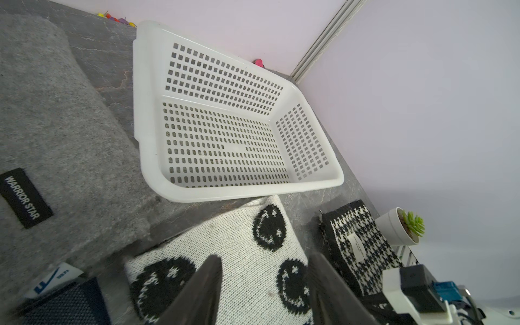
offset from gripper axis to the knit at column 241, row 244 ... left: 1.2 in and down: 5.9 in
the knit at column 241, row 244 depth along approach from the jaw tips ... 5.4 in
